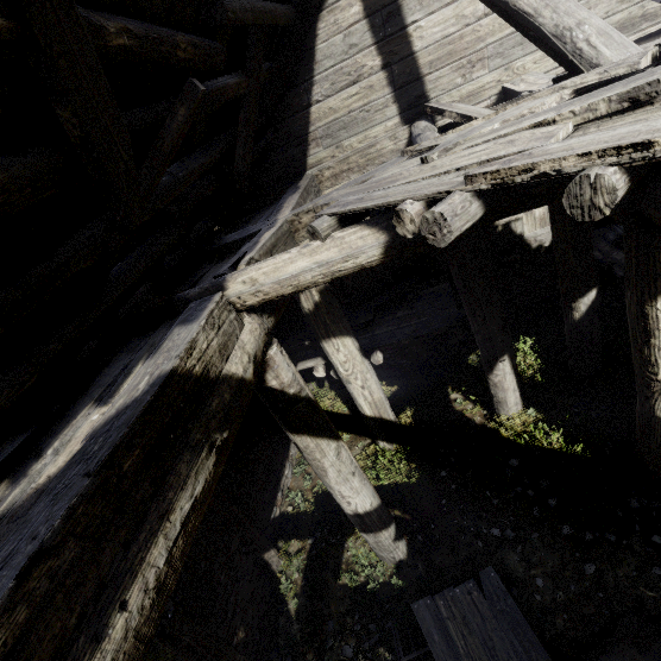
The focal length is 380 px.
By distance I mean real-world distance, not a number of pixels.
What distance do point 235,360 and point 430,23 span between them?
20.2ft

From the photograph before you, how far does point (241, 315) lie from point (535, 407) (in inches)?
238

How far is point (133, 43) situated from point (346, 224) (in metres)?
1.90

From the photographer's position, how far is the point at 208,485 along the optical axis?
2630 millimetres

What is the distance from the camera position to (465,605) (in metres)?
5.45

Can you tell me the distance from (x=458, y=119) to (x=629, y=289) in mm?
2760

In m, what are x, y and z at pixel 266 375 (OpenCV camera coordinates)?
(-0.69, 0.49, 4.16)

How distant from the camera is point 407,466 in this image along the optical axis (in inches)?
281

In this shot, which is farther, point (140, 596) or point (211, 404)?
point (211, 404)

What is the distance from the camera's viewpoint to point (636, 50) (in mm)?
3529

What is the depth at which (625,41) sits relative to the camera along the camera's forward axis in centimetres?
357

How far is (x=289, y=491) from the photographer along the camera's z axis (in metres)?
8.48

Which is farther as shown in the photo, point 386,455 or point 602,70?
point 386,455

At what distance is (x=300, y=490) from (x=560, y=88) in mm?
8035

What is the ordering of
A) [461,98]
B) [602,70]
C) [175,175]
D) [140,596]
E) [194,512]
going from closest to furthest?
[140,596] → [194,512] → [602,70] → [175,175] → [461,98]

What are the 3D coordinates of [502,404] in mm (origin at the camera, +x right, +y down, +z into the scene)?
(3258, 1414, 7003)

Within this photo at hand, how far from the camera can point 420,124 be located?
20.3ft

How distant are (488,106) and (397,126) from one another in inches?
60.6

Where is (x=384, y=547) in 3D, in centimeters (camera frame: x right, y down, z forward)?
(89, 357, 605)

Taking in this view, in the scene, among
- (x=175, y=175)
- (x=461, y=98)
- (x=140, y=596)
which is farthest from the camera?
(x=461, y=98)

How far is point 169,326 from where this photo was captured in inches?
147

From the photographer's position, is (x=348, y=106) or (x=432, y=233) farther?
(x=348, y=106)

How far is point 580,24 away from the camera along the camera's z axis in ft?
12.2
